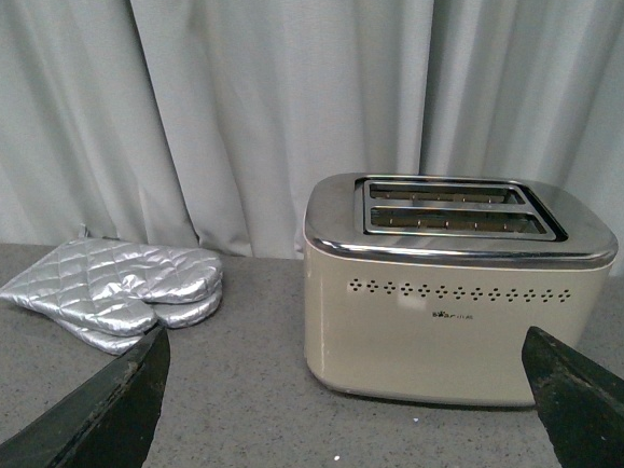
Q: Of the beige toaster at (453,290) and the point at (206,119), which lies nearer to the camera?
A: The beige toaster at (453,290).
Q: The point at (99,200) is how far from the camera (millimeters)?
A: Roughly 637 millimeters from the viewpoint.
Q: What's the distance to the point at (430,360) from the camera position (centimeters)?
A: Around 37.1 centimeters.
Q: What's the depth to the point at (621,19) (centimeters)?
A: 49.8 centimeters.
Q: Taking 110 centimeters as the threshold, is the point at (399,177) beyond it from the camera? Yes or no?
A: No
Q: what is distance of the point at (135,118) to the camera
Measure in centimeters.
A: 53.4 centimeters.
